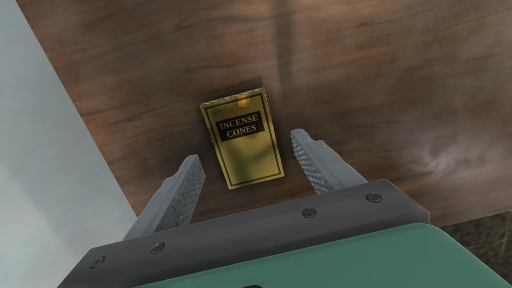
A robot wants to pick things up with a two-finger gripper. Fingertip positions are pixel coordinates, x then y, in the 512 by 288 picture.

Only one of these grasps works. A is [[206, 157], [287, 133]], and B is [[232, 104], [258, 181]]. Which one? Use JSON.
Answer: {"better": "A", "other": "finger_hits_object"}

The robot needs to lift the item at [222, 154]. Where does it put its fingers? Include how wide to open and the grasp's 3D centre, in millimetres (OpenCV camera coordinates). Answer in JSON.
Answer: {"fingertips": [[206, 150], [284, 130]], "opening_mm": 85, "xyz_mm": [-11, -4, 218]}

